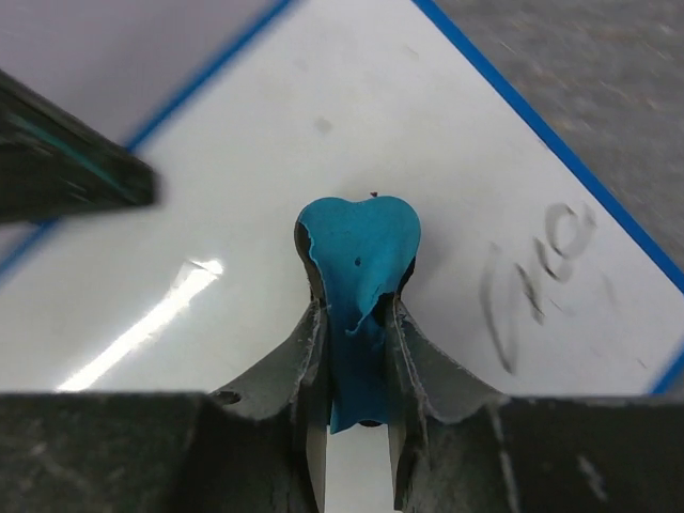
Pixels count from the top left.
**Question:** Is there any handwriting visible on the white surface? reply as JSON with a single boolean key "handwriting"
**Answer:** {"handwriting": true}

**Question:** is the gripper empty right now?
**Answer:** No, there's something held between its fingers.

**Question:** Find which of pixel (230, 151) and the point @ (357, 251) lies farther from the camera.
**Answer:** pixel (230, 151)

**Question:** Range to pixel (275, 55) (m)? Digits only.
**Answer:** 0.163

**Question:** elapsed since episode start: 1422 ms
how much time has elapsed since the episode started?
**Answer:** 1422 ms

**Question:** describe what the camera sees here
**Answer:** Two dark gripper fingers are pinching a teal and black object above a white, blue-edged surface with some scribbled marks, and a blurry dark object pokes in from the left.

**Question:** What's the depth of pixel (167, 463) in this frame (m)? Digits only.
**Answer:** 0.032

